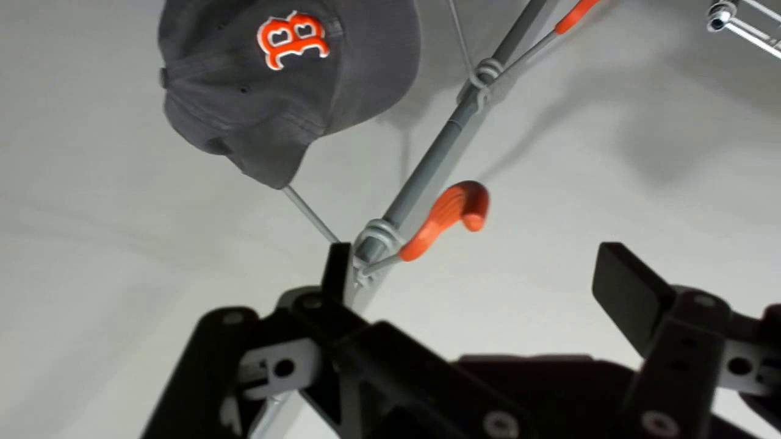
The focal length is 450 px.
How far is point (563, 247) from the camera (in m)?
0.767
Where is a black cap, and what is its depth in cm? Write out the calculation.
Location: (288, 69)
Edge pixels: (166, 94), (404, 94)
Apparent size = 404 − 166 = 238 px
Actual size ≈ 19.3 cm
Depth = focal length × actual size ÷ apparent size = 450 × 19.3 ÷ 238 = 36.5 cm
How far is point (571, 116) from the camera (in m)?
0.903
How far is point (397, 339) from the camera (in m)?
0.093
